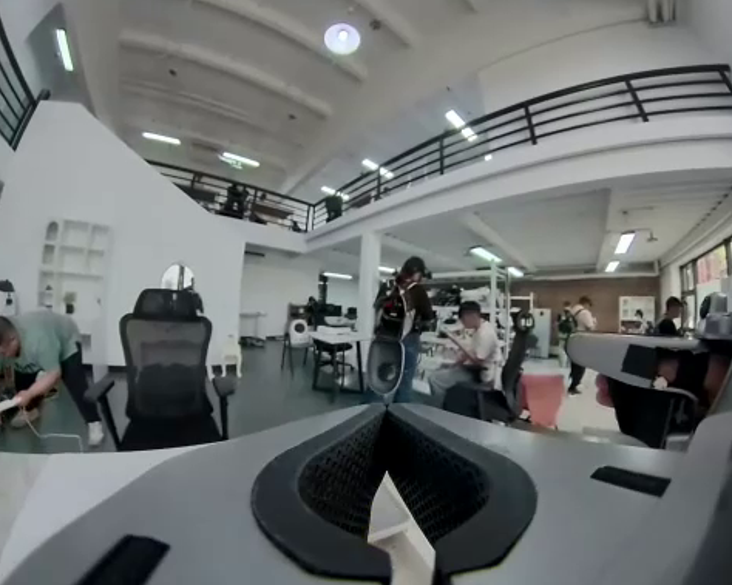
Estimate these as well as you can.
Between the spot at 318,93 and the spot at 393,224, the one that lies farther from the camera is the spot at 318,93.
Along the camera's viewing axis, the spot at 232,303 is three hundred fourteen centimetres out.
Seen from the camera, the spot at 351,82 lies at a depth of three hundred ninety-eight centimetres.
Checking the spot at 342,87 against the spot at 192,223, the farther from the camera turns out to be the spot at 342,87.
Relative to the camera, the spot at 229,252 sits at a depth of three hundred fourteen centimetres.
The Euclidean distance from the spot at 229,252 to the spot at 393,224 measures two hundred forty-one centimetres.
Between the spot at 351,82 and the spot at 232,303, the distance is four hundred ninety-five centimetres.
